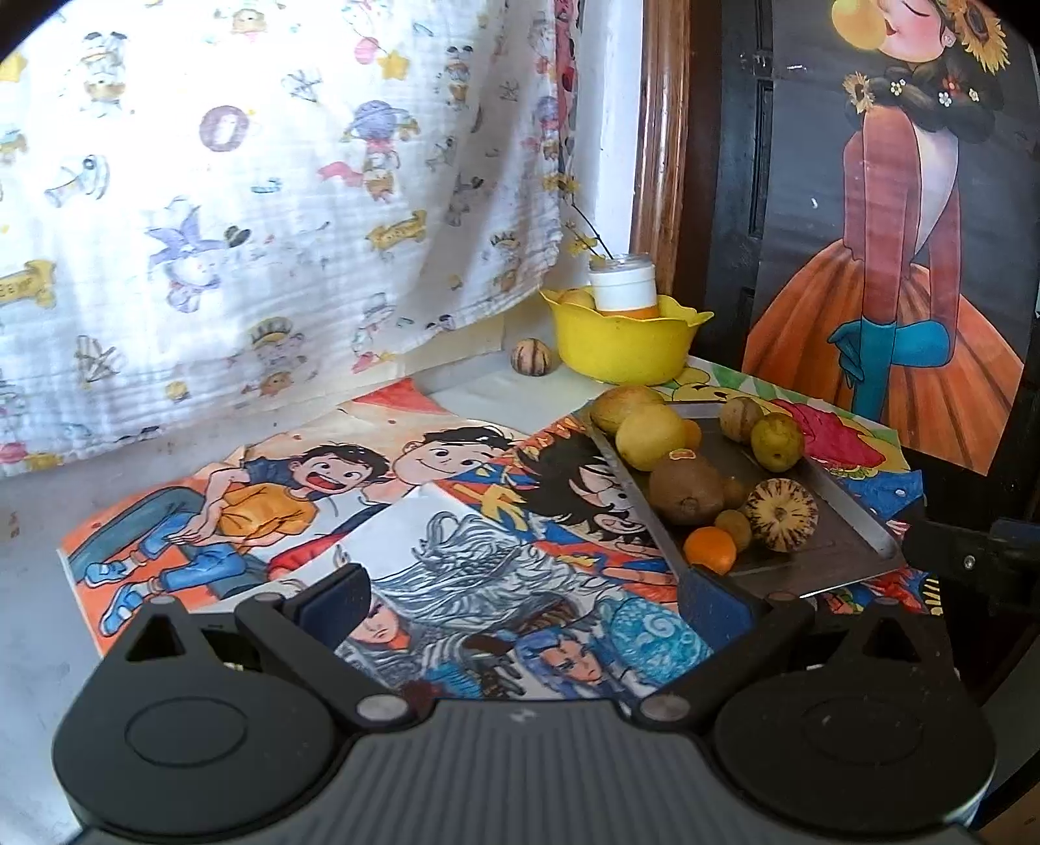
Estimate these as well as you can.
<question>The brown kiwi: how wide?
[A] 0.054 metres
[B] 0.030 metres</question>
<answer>[A]</answer>
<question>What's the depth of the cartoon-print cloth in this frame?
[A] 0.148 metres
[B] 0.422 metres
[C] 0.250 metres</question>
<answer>[C]</answer>
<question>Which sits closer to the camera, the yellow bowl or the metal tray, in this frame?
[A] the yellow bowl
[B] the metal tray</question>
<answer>[B]</answer>
